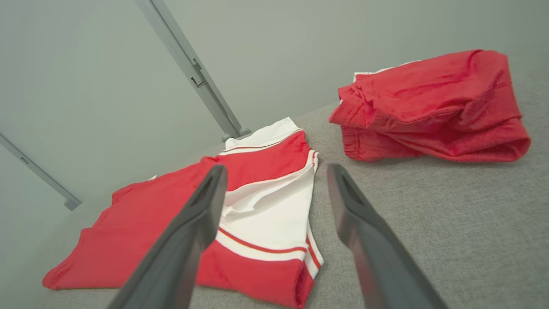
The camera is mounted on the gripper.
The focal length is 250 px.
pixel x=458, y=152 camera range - 22 centimetres
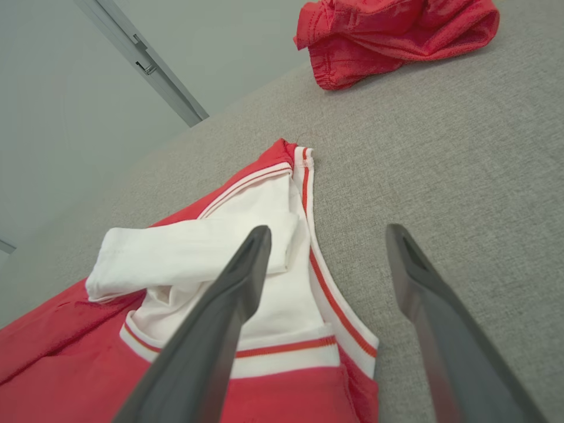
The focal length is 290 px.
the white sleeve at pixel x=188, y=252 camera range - 18 centimetres
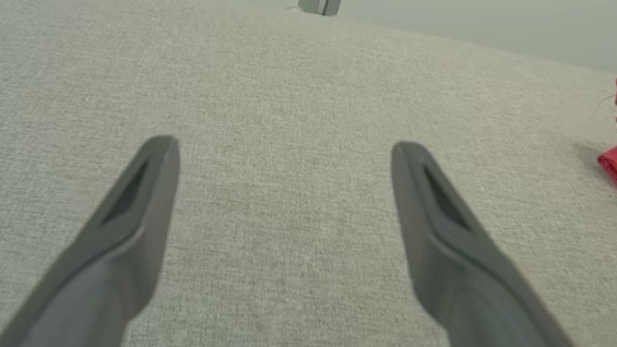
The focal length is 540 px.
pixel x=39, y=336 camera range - 6 centimetres
